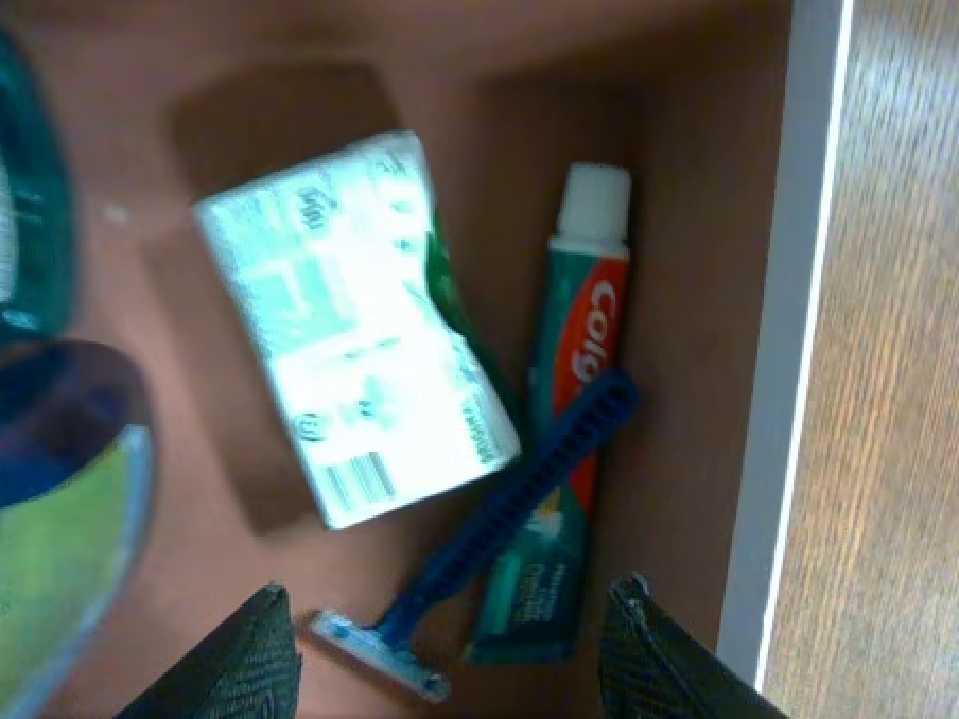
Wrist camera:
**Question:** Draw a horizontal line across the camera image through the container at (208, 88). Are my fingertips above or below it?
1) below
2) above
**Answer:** 1)

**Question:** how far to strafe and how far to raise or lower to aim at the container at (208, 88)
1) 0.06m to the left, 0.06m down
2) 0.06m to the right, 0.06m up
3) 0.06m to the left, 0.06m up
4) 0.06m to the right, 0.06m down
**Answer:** 3)

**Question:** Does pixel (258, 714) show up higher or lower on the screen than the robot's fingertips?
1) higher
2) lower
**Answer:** 2)

